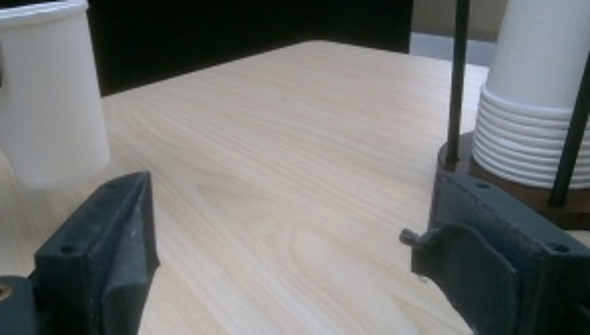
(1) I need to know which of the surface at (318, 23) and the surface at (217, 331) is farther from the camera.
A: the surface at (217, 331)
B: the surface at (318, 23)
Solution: B
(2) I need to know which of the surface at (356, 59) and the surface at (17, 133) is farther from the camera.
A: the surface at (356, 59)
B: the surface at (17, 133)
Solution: A
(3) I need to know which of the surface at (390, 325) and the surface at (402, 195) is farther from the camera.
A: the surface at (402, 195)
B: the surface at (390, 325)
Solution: A
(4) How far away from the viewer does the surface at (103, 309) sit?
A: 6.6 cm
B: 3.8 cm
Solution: A
